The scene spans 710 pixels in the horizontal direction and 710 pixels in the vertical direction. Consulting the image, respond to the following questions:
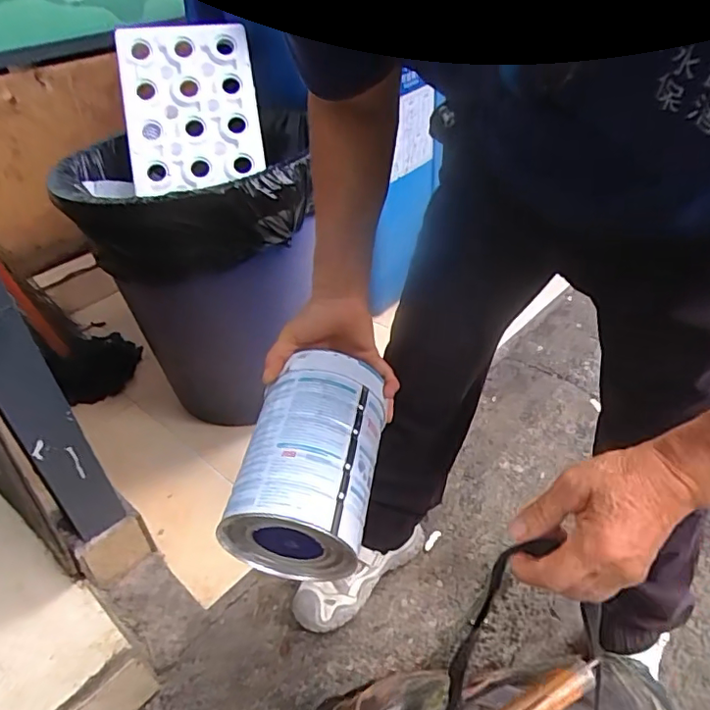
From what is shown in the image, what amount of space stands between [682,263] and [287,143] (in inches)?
34.17

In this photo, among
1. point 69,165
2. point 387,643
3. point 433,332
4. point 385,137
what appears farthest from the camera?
point 69,165

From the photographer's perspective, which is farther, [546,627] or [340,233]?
[546,627]

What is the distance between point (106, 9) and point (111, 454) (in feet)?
3.807

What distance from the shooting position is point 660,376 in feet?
1.715

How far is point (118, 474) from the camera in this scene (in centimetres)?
121.6

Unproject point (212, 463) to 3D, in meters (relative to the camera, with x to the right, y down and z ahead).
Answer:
(-0.290, 0.220, 1.138)

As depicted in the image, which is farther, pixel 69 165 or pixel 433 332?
pixel 69 165

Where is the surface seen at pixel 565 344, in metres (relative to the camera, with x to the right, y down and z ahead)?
(0.506, -0.025, 1.345)

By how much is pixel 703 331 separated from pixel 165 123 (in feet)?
3.281

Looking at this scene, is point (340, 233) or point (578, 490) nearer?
point (578, 490)

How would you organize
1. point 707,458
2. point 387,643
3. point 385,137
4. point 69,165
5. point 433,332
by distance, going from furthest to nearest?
1. point 69,165
2. point 387,643
3. point 433,332
4. point 385,137
5. point 707,458

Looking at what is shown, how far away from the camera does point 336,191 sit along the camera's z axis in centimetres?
52.3

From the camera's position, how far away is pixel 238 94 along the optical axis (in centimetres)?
112.2

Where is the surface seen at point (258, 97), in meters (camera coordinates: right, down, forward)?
(-0.195, -0.521, 1.132)

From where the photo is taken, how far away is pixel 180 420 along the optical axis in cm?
121.1

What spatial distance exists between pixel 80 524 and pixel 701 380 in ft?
2.829

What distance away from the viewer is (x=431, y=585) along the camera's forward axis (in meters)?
0.917

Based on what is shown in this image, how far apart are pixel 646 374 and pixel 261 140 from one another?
0.885 m

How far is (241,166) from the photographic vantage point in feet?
3.664

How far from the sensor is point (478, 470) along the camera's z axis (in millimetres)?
1079

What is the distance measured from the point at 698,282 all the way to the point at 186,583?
34.09 inches

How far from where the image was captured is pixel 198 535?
102.0 centimetres
